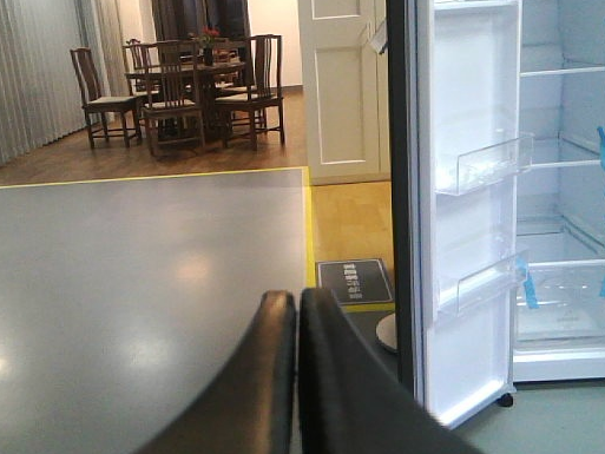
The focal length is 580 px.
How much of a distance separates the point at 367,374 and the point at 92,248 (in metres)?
3.070

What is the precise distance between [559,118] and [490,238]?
512 millimetres

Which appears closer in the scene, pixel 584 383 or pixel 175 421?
pixel 175 421

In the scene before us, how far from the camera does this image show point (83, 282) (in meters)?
2.537

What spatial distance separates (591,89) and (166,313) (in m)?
1.575

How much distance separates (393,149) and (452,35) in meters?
0.259

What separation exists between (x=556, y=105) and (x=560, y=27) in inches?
8.38

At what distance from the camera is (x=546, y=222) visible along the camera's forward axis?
1.785 meters

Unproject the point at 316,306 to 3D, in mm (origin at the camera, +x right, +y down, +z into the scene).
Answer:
(3, 15, 111)

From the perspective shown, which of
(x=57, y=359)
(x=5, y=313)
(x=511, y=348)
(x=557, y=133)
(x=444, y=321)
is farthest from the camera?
(x=5, y=313)

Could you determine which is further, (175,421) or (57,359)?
(57,359)

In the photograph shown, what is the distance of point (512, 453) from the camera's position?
4.622 ft

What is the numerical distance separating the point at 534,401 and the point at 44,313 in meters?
1.754

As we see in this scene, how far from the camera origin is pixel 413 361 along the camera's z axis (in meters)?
1.347

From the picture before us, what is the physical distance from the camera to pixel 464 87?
1.233 meters

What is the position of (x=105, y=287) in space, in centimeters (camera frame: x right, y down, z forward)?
(-82.7, 25.1, 247.9)

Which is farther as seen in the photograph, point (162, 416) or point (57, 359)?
point (57, 359)

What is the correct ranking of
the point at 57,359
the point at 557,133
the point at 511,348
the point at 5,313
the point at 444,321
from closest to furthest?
the point at 444,321
the point at 511,348
the point at 557,133
the point at 57,359
the point at 5,313

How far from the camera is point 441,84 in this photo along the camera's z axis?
120.8 cm

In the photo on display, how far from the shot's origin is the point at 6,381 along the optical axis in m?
1.857

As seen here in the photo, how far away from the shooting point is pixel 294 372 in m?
0.094

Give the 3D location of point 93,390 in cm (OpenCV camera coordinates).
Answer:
(-61.3, 47.9, 176.0)

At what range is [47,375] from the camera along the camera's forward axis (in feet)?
6.120
